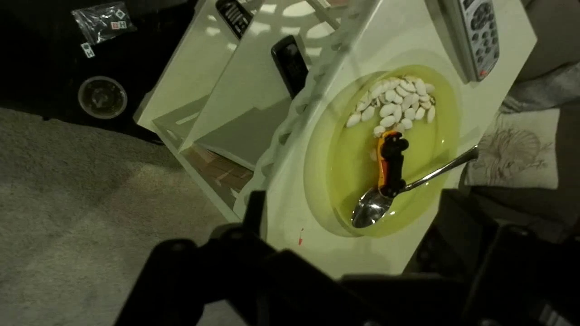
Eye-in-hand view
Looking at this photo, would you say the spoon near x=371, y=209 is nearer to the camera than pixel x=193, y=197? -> yes
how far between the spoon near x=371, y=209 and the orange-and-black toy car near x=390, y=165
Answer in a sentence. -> The spoon near x=371, y=209 and the orange-and-black toy car near x=390, y=165 sit about 5.6 cm from each other.
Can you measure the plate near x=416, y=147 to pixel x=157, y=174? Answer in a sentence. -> From the plate near x=416, y=147 to pixel x=157, y=174 it is 124.0 cm.
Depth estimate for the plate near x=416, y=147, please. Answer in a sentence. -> From where the picture was taken, the plate near x=416, y=147 is about 39.0 cm away.
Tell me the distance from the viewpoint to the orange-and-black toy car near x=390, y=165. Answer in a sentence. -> The orange-and-black toy car near x=390, y=165 lies at roughly 34.8 cm from the camera.
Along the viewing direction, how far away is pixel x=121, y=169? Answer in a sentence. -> The scene depth at pixel x=121, y=169 is 132.6 cm.
